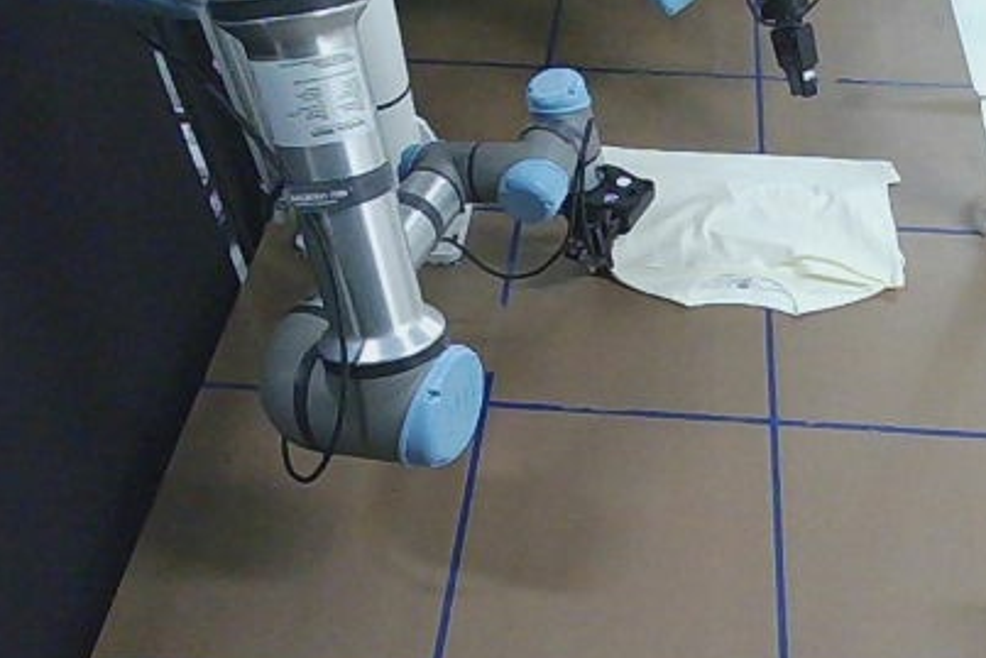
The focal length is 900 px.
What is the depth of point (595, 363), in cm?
128.7
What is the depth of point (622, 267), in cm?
139.8
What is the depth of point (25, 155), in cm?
92.1
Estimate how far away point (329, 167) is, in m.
0.70
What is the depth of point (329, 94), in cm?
67.3
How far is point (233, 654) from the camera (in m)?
1.04
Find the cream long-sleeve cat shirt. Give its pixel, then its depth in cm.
(786, 233), 144.2 cm
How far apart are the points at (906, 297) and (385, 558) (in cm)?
85.0
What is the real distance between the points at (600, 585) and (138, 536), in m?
0.59
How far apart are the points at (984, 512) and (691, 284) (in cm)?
52.9
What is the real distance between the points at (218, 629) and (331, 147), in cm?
62.6
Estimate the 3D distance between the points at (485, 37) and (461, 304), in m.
0.71
